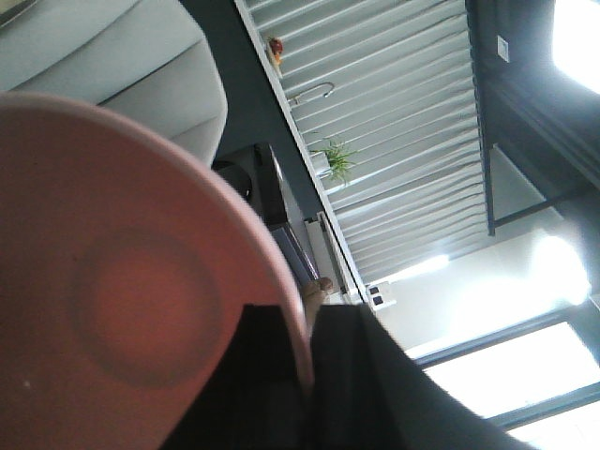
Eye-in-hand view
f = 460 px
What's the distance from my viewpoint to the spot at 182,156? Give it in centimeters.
11.2
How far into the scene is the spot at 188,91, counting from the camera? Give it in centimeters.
102.7
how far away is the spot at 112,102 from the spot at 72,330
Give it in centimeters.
91.3
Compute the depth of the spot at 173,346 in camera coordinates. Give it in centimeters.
17.0
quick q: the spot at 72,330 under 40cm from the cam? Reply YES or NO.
YES
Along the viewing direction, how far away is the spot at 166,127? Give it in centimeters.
102.9
